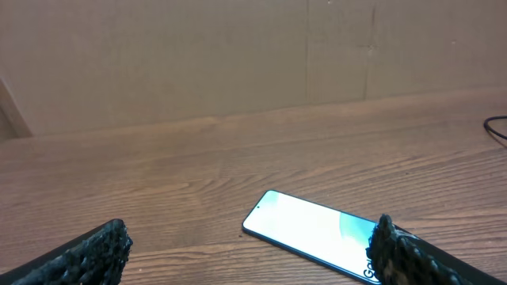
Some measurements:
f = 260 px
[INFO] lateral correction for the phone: right 7.7 centimetres
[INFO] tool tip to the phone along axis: 14.3 centimetres
